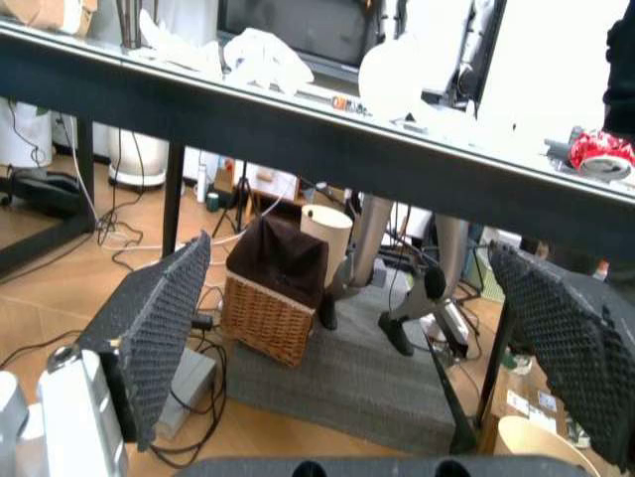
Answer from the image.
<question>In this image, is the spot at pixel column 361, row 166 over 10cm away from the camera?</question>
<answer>Yes</answer>
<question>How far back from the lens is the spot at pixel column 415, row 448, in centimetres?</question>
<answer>About 104.9cm</answer>
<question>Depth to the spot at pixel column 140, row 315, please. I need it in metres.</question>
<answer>About 0.074m</answer>
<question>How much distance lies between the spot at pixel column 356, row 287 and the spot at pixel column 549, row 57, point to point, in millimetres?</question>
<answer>About 2284mm</answer>
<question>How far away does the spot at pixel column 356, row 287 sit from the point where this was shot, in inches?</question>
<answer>About 44.9in</answer>
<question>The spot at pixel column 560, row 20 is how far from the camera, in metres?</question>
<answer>About 2.291m</answer>
